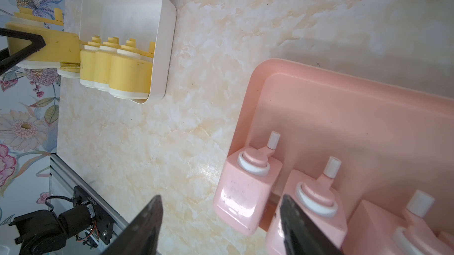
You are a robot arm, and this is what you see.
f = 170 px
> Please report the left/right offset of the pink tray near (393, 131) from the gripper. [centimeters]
right: 17.6 cm
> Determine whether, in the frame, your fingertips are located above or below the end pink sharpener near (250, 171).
below
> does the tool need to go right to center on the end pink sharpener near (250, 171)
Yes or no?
yes
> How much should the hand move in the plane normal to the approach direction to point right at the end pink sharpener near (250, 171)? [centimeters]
right: 2.9 cm and down: 3.8 cm
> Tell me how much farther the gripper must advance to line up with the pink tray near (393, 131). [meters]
0.084 m
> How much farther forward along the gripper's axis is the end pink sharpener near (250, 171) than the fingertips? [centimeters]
6.4 cm
